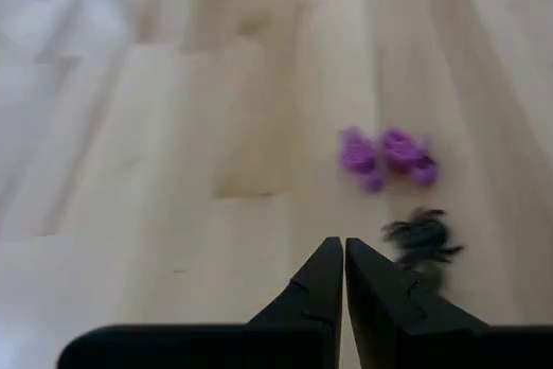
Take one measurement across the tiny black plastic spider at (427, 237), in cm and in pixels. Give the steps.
True span ≈ 2.3 cm
Endpoints: (401, 252), (447, 227)
Span in pixels = √((447 − 401)² + (252 − 227)²) = 52 px
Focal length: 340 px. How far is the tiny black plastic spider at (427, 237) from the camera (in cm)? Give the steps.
Depth = focal length × true span / span in pixels = 340 × 2.3 / 52 = 15.0 cm
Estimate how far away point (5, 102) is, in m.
0.256
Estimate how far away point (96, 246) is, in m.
0.177
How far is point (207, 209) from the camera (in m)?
0.177
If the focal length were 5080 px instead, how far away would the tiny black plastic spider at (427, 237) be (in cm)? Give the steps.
Depth = focal length × true span / span in pixels = 5080 × 2.3 / 52 = 224.7 cm
